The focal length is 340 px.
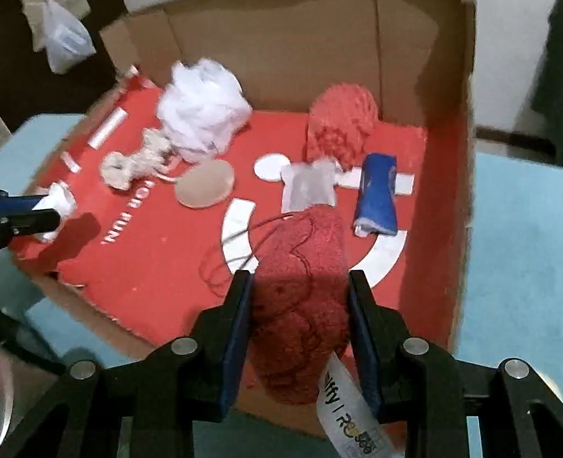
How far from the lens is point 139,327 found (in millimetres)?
218

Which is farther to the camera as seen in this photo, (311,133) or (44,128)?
(44,128)

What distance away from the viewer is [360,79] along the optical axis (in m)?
0.27

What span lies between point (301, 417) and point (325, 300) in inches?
3.14

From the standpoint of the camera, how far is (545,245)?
0.20 m

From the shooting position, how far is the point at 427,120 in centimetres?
27.3

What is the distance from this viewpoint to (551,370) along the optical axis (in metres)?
0.15

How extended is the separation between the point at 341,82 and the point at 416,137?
8.3cm

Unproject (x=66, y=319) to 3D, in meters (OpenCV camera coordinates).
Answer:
(-0.184, 0.082, 0.245)

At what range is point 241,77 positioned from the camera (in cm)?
31.6

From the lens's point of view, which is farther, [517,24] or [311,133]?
[517,24]

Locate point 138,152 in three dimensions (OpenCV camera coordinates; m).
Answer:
(-0.145, -0.074, 0.317)

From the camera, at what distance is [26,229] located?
19.9 cm

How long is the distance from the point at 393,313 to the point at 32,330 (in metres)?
0.31

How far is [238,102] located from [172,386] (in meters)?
0.27

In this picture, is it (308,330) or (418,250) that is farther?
(418,250)

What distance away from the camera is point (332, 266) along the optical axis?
112 mm

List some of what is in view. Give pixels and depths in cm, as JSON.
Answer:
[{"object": "red plush toy", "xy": [300, 284], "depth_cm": 10.8}, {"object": "teal table", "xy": [549, 239], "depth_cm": 19.6}, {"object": "dangling paper tag", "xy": [352, 422], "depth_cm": 7.9}]
